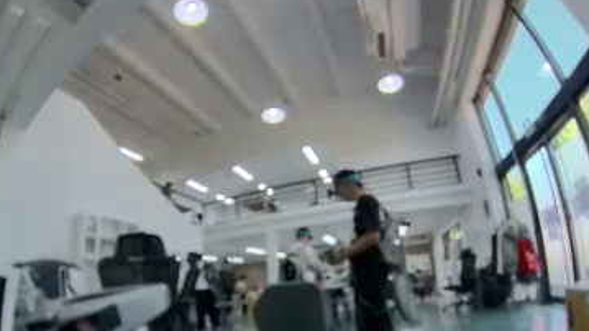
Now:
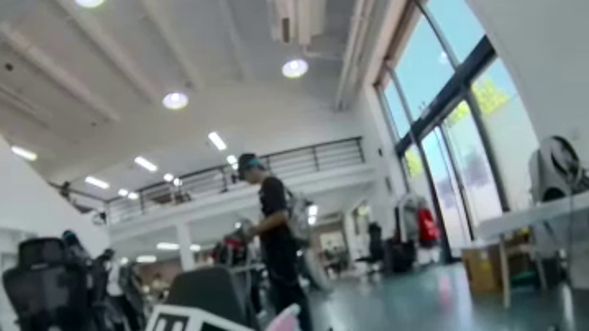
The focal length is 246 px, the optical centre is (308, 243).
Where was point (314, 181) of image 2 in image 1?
[407, 199]
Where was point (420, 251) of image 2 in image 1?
[517, 286]
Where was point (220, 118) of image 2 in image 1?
[316, 133]
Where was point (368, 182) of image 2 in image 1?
[463, 204]
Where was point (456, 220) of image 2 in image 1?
[561, 255]
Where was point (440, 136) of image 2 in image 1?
[546, 158]
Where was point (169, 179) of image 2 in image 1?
[263, 188]
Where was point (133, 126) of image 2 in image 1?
[233, 137]
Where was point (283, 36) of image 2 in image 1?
[378, 52]
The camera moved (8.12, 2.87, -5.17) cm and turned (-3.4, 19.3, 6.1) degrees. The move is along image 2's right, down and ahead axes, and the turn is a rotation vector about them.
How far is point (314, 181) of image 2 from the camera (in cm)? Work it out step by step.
Same point in image 1: (407, 199)
Lens distortion: small
With the camera's turn undone = (407, 199) rotated by (3.4, -19.3, -6.1) degrees = (314, 182)
Shift in y = 182 - 181 = 1 px, too small to triangulate
Depth by eye ≈ 597.0 cm
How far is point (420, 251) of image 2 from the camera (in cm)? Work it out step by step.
Same point in image 1: (517, 286)
Lens distortion: too large to triangulate
Depth by eye ≈ 413.6 cm
